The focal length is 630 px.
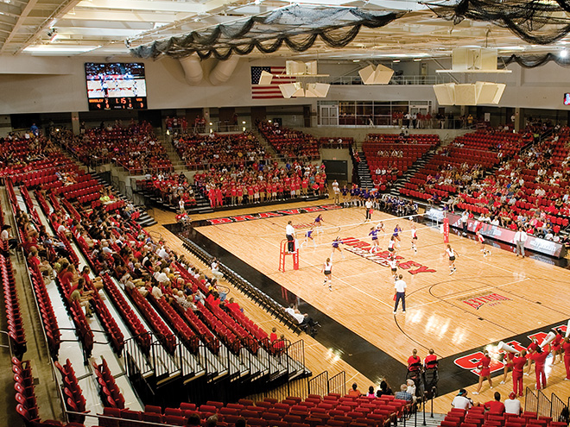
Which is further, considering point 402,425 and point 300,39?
point 300,39

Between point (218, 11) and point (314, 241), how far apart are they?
12.8 m

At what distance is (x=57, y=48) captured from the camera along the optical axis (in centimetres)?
2677

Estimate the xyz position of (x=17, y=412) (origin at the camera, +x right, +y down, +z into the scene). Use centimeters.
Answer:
(-327, 250, 846)

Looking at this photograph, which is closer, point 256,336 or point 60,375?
point 60,375

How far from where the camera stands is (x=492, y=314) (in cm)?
1626

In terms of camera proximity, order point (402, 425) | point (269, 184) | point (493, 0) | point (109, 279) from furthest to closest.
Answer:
point (269, 184) → point (109, 279) → point (402, 425) → point (493, 0)

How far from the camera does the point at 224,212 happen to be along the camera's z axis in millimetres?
32037

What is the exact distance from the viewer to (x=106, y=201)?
28888 mm

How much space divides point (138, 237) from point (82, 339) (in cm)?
1103

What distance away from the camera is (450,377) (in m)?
13.0

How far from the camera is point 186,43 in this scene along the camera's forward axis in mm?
17922

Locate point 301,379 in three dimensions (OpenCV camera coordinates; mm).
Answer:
(378, 3456, 13134)

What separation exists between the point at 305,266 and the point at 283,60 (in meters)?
20.5

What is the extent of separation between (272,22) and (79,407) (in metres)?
7.14

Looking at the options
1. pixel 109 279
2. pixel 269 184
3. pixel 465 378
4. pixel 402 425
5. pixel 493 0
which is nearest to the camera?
pixel 493 0

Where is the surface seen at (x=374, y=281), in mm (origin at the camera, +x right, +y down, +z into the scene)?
(2868, 2178, 19824)

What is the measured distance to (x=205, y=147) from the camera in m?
38.9

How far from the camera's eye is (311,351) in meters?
14.7

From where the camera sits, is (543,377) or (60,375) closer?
(60,375)

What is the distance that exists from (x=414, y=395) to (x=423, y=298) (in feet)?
21.3

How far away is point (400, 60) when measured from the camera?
4040 centimetres

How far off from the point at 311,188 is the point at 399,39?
15176 millimetres
